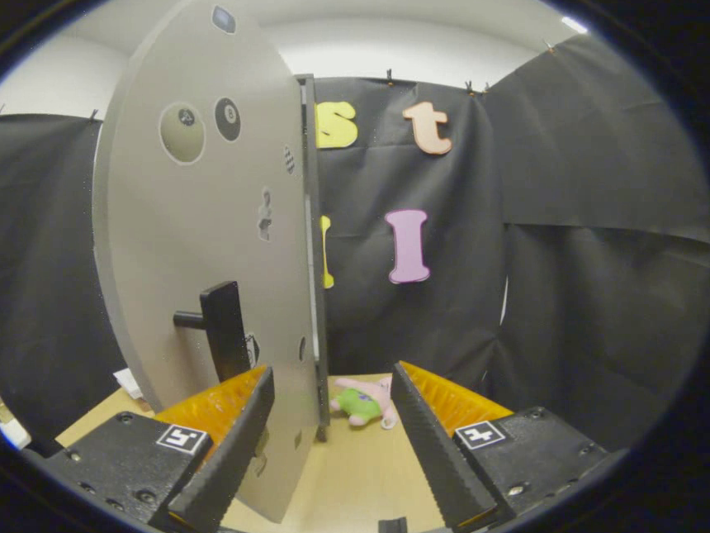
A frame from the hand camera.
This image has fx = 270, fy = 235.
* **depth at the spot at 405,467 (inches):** 17.9
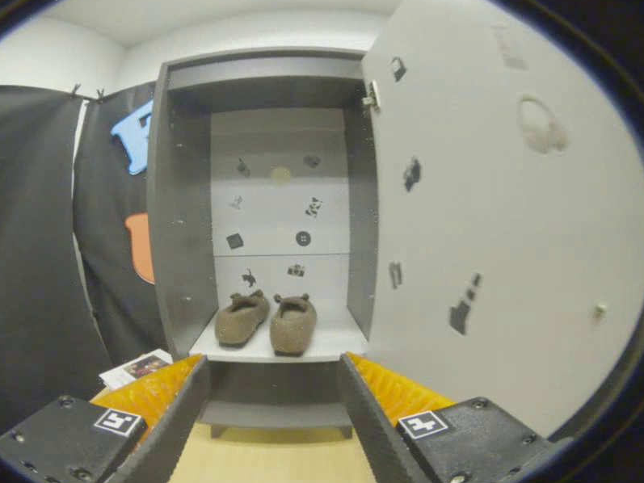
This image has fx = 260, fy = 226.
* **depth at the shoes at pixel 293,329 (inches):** 17.0
